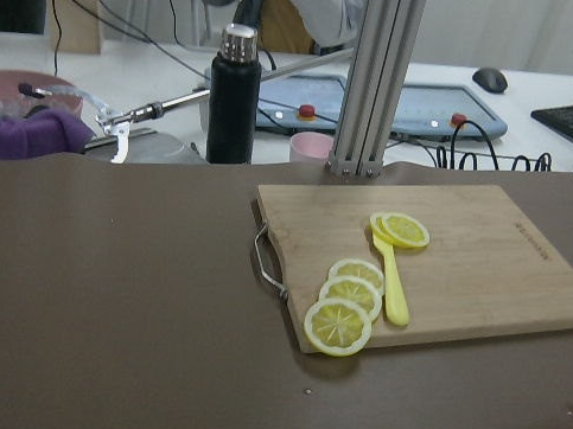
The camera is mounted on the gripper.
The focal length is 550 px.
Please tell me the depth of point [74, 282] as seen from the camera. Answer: 50.9 centimeters
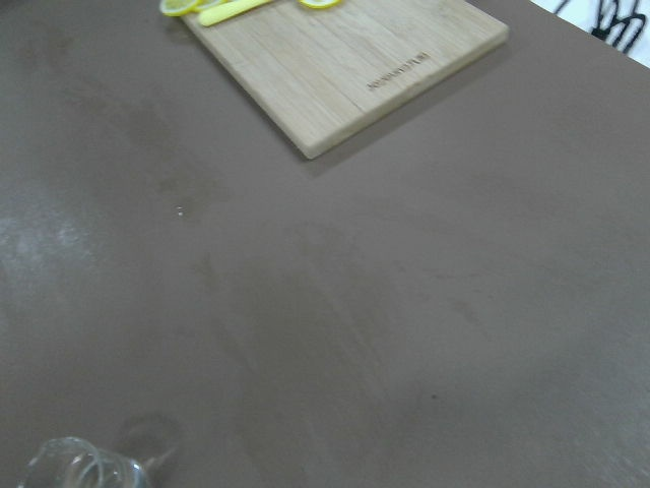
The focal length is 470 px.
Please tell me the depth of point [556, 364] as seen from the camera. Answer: 30.5 centimeters
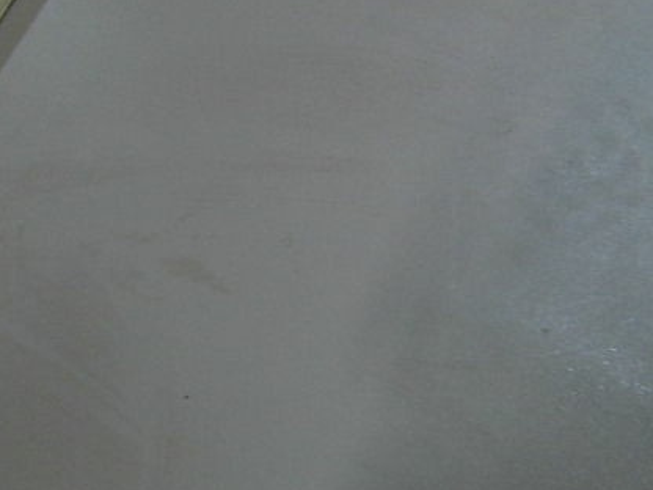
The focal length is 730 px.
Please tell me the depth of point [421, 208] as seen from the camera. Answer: 36.0 centimeters
